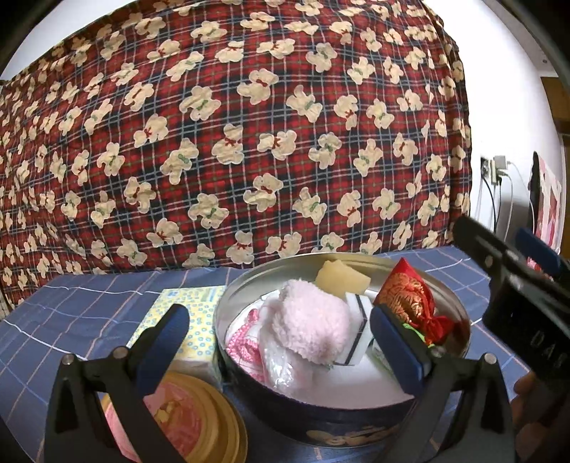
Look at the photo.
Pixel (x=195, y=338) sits 171 millimeters from the camera.
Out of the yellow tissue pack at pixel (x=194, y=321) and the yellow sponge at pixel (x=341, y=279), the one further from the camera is the yellow sponge.
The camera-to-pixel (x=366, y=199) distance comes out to 448 millimeters.
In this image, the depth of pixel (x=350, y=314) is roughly 180 millimeters.
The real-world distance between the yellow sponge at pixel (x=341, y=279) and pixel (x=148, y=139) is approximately 409 millimeters.
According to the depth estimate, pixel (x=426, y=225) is 483 millimeters from the camera.
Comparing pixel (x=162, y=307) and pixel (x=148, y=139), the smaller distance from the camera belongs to pixel (x=162, y=307).
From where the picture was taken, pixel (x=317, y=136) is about 382 millimeters away.
